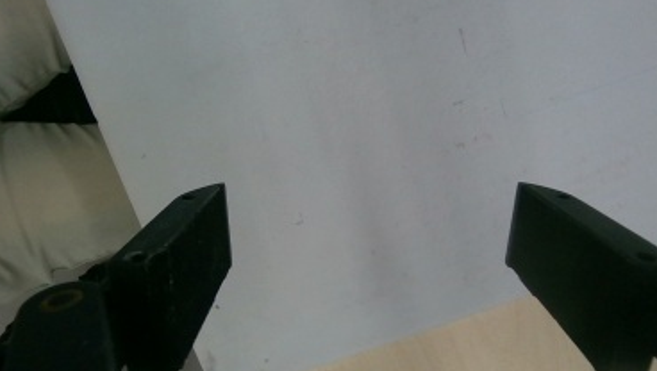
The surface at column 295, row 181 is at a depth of 25.0 cm.
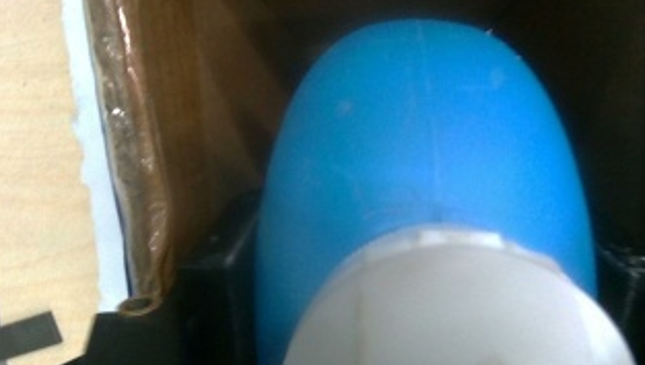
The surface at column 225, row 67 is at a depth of 11.0 cm.
